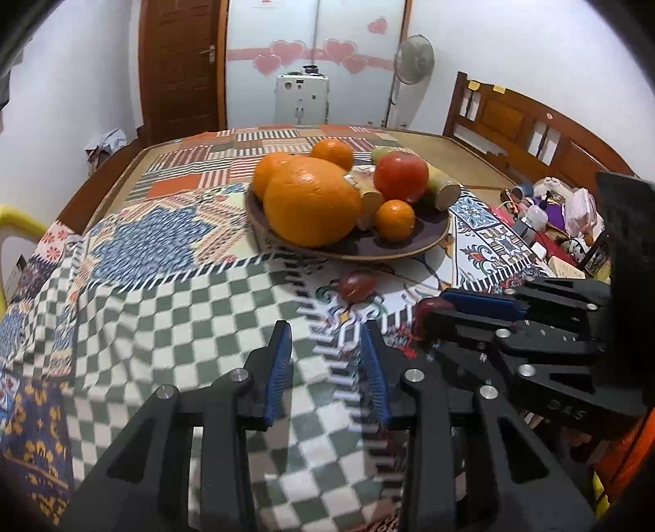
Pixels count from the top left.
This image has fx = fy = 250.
Of the spot at (167, 355) and the plate located at (409, 251), the one nearer the lens is the spot at (167, 355).
The distance between the camera and the spot at (331, 223) comes out to 6.0 in.
The distance from the camera to the spot at (351, 411) is 4.5 in.
